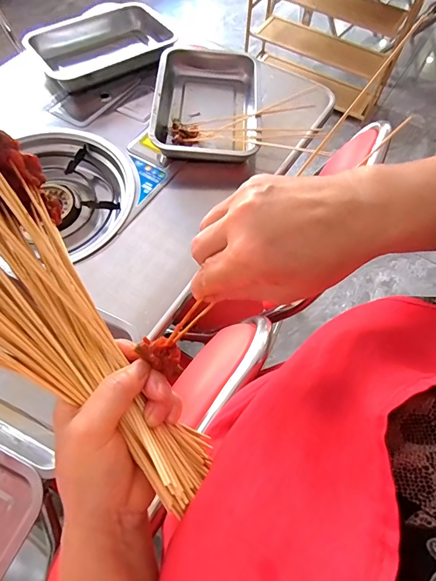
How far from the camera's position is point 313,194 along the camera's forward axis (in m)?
0.211

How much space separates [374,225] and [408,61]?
2.567 metres

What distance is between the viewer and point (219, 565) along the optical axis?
0.183 meters

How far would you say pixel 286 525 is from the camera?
6.84 inches

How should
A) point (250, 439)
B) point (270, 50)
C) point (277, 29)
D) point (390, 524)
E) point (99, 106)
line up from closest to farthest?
point (390, 524)
point (250, 439)
point (99, 106)
point (277, 29)
point (270, 50)

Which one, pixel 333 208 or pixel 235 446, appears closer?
pixel 333 208

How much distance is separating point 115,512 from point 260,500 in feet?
0.308

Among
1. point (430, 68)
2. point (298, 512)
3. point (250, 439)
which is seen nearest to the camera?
point (298, 512)

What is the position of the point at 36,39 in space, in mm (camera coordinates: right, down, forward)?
(-405, -561, 826)

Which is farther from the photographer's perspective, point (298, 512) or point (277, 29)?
point (277, 29)

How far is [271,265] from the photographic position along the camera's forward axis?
7.87 inches

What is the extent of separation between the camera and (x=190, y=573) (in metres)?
0.192

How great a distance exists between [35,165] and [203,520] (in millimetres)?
283

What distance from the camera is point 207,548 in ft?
0.635

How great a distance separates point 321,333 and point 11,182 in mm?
253

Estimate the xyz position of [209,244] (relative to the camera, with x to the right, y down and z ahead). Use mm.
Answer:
(-5, -28, 224)

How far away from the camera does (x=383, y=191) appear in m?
0.213

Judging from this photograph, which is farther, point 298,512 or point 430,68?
point 430,68

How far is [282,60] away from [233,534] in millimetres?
2288

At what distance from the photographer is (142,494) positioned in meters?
0.239

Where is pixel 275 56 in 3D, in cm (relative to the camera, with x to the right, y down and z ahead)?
(30.5, -125.0, 197.4)

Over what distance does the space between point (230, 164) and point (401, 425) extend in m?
0.663

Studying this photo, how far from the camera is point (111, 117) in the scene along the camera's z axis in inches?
31.04
